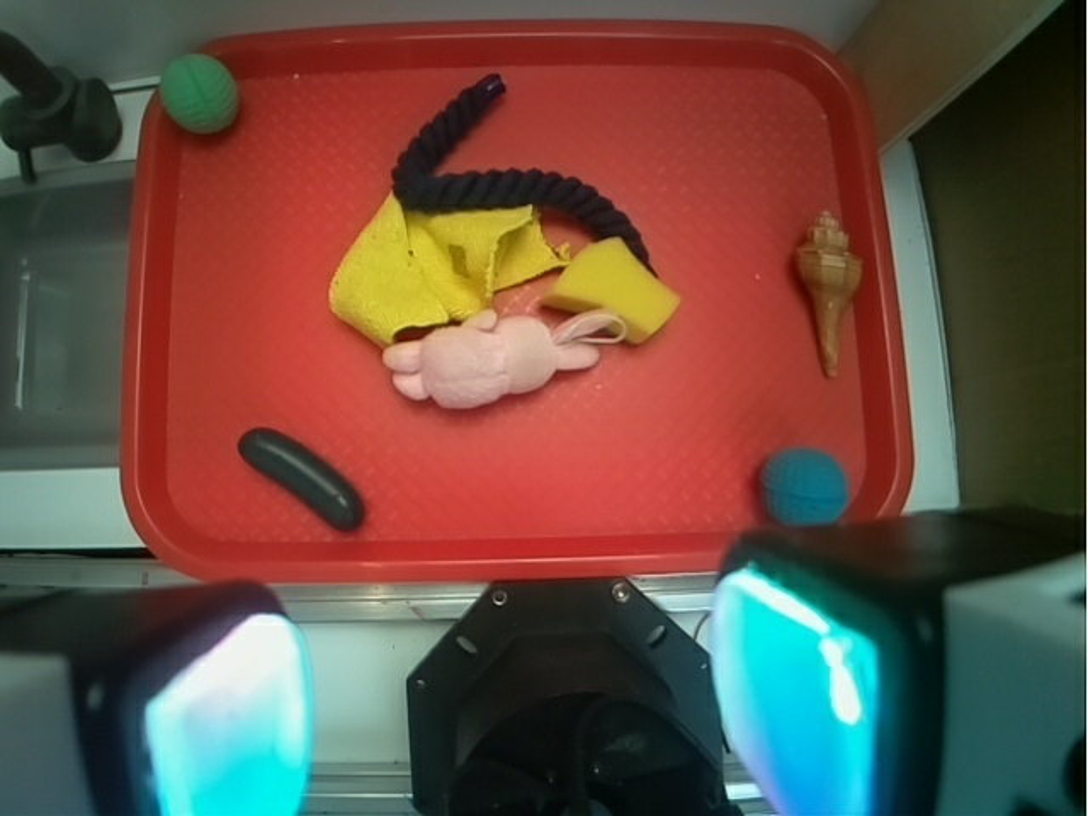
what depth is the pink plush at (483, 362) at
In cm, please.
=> approx. 25.3 cm
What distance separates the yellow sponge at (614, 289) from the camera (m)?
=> approx. 0.267 m
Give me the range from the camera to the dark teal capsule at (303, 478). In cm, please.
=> approx. 27.2 cm
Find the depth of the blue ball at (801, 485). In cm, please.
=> approx. 25.9 cm
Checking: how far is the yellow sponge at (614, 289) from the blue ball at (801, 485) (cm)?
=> approx. 12.7 cm
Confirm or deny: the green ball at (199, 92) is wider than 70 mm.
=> no
